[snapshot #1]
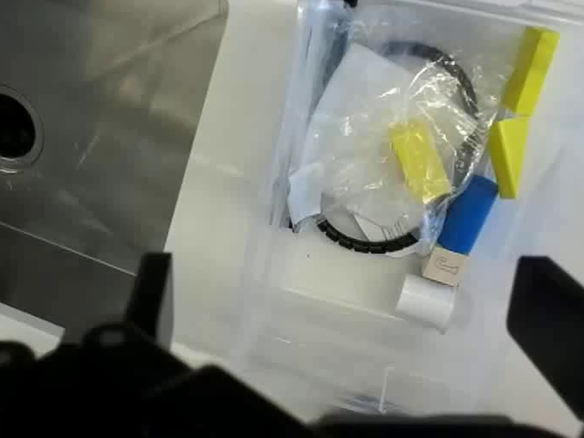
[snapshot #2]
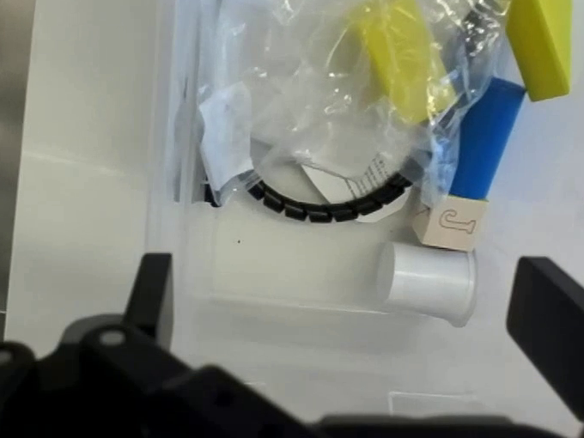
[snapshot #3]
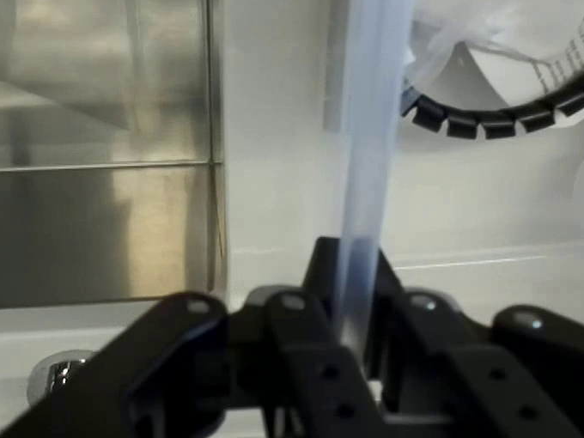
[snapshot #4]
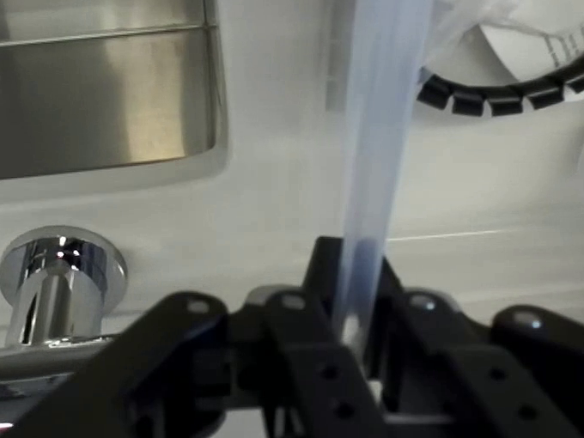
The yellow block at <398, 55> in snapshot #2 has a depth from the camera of 308 millimeters.
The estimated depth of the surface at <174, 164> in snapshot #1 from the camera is 768 millimeters.
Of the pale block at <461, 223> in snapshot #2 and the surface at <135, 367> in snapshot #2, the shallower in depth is the surface at <135, 367> in snapshot #2.
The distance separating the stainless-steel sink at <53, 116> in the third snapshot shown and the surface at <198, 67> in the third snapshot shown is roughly 102 millimeters.
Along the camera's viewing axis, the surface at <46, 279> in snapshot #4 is 246 millimeters out.
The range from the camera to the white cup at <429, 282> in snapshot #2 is 357 millimeters.
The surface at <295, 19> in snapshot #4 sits 218 millimeters from the camera.
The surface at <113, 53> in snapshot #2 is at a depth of 329 millimeters.
